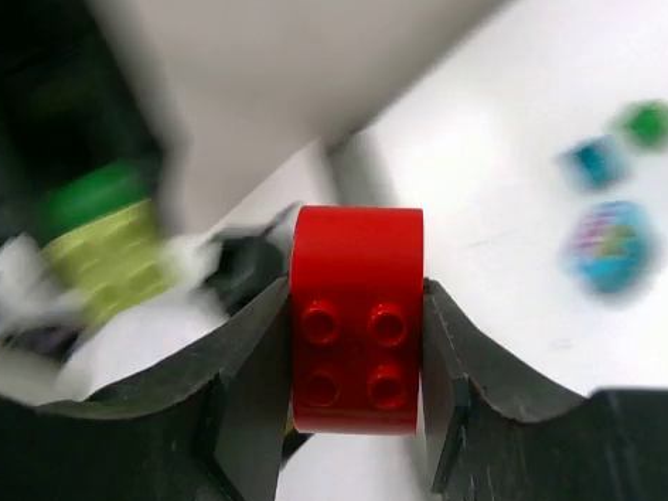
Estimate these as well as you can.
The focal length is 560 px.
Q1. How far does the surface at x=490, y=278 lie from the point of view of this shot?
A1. ~47.5 cm.

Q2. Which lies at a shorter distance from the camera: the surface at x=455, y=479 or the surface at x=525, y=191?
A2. The surface at x=455, y=479.

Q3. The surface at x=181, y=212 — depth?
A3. ~83.7 cm.

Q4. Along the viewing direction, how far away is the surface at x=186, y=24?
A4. ~64.1 cm.

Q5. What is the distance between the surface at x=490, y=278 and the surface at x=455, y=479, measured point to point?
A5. ~42.1 cm.

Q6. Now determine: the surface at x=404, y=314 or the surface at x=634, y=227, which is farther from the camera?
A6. The surface at x=634, y=227.

